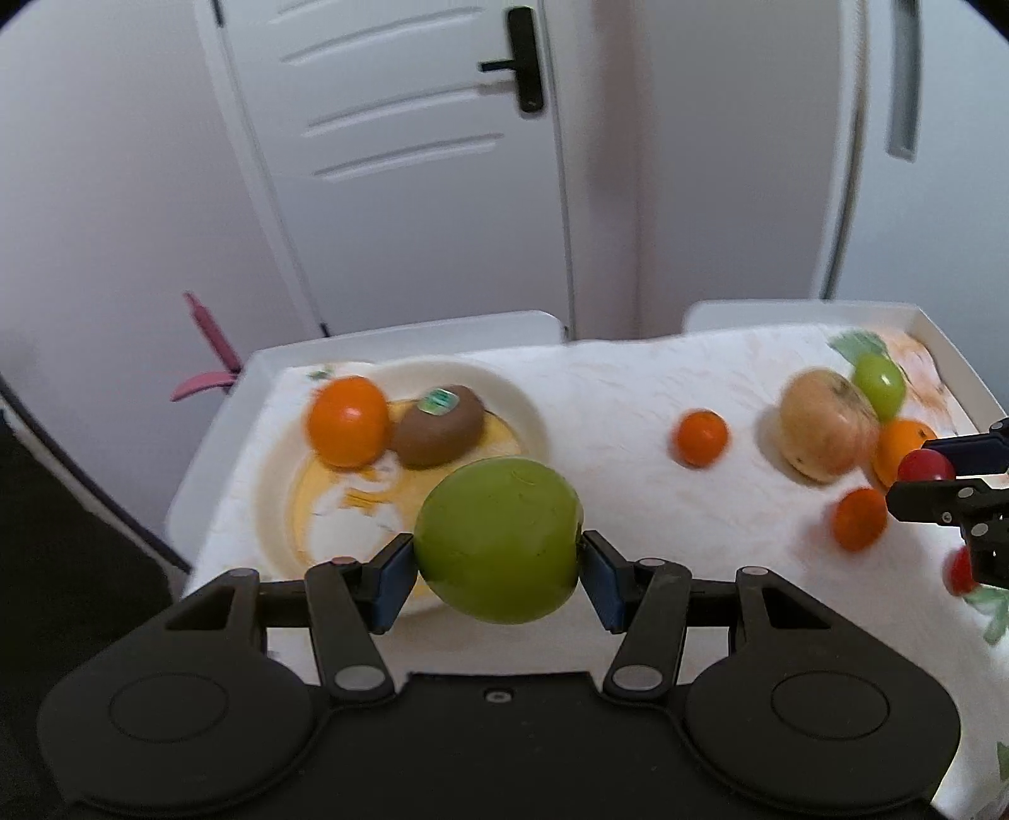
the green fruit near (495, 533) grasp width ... 0.05 m.
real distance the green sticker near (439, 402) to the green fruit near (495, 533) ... 0.18 m.
